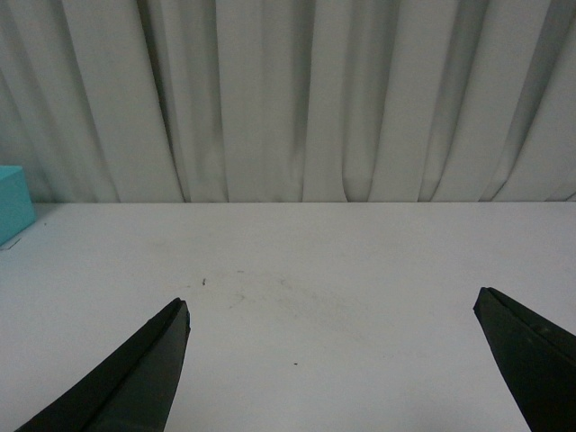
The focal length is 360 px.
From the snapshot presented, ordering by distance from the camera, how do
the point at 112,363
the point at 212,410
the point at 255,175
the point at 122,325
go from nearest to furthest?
the point at 112,363, the point at 212,410, the point at 122,325, the point at 255,175

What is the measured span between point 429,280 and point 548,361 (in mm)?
463

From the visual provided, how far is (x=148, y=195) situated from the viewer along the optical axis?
0.67 metres

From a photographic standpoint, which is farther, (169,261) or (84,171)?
(84,171)

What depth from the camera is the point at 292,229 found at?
629 millimetres

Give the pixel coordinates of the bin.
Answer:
(13,202)

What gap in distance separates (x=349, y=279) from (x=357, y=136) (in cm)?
25.4

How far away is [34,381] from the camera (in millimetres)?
373

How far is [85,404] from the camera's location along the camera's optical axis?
0.07m

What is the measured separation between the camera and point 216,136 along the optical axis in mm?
616

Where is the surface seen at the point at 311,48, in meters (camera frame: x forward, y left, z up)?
(0.539, -0.036, 0.261)

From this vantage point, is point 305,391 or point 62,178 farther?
point 62,178

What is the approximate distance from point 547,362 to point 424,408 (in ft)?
1.05

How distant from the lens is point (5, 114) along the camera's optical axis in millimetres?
587

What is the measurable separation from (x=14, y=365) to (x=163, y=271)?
19.9 cm

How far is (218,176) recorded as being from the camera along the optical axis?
657mm

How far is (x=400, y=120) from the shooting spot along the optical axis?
1.906ft

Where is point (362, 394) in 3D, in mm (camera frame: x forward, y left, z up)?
(357, -74, -175)
